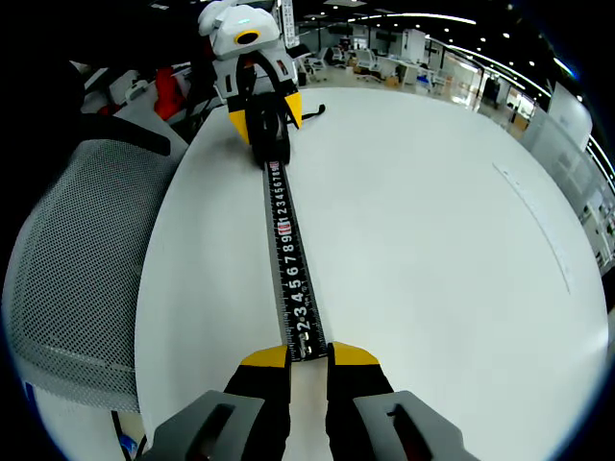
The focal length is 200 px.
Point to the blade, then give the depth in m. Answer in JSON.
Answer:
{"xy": [290, 260], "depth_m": 0.156}

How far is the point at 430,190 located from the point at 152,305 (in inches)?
12.61

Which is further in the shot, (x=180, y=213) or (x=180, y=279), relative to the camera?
(x=180, y=213)

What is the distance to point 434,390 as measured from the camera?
10.1 cm

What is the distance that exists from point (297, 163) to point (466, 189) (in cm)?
23.0

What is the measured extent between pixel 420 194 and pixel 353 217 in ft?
0.302

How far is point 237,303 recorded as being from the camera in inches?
5.74

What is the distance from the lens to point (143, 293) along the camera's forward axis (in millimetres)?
149

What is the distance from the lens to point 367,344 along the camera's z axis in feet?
0.415

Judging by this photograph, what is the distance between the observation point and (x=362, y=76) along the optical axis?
2911 millimetres

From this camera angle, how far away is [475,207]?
0.191 meters

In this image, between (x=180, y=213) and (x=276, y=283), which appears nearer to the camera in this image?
(x=276, y=283)

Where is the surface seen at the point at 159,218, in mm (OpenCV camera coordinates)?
(-187, -33, 202)

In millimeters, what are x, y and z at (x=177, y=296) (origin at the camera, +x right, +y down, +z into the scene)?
(-117, 46, 148)

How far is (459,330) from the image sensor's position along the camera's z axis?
0.403 ft

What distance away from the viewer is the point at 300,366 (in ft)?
0.389

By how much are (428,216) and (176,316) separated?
25.7cm

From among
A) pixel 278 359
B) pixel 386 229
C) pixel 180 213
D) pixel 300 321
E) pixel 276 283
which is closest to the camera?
pixel 278 359
